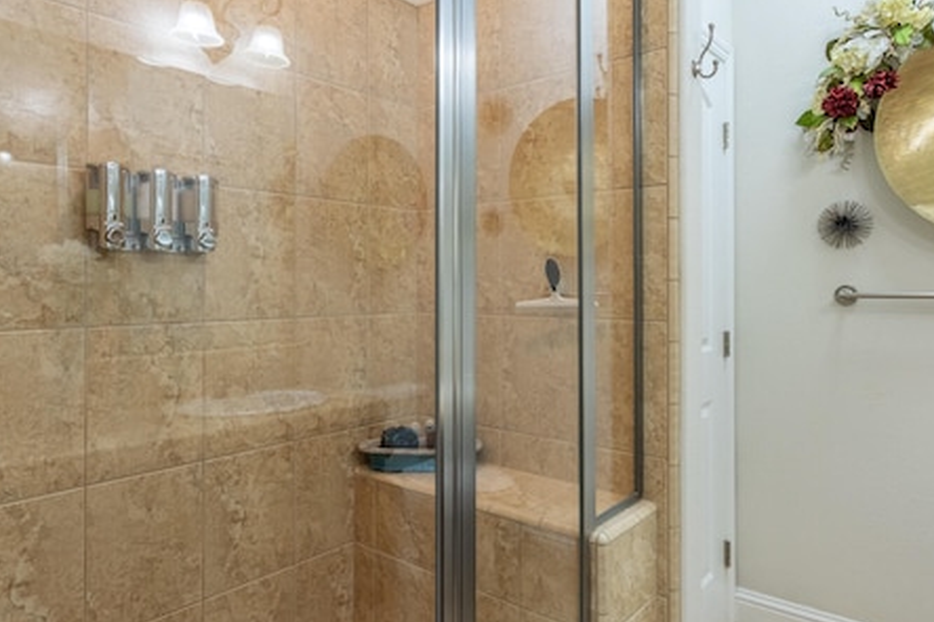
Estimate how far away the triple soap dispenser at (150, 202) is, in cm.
140.2
